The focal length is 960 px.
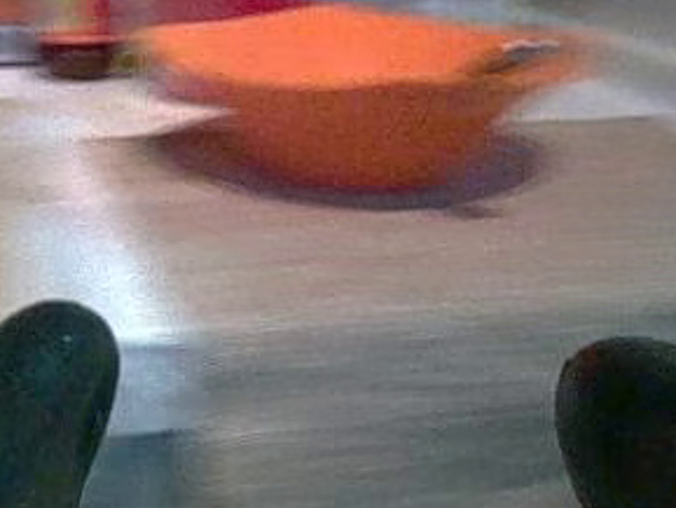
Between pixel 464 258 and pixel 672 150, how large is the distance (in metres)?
0.206

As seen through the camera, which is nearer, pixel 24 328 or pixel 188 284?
pixel 24 328

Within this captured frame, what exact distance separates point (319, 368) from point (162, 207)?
0.121 meters

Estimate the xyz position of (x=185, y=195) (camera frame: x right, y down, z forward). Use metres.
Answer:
(-0.062, -0.024, 0.394)

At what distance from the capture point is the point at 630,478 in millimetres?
89

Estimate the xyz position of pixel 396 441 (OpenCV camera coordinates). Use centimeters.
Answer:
(2.0, 6.1, 31.0)

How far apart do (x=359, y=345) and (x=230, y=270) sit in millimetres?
56

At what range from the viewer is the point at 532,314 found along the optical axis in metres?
0.312

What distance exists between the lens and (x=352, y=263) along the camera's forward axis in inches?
13.15

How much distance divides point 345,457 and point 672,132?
322 millimetres

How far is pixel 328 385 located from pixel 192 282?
0.057m

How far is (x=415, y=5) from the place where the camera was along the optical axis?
0.630 m

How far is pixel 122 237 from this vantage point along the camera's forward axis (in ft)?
1.137

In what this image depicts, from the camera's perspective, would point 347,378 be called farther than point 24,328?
Yes

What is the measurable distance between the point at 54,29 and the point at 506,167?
31.2 cm

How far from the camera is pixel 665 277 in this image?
1.113 ft

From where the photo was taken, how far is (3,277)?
307 millimetres

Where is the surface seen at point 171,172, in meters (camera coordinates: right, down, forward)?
(-0.074, -0.037, 0.425)

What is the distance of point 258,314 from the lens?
0.957 feet

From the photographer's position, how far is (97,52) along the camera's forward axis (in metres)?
0.606
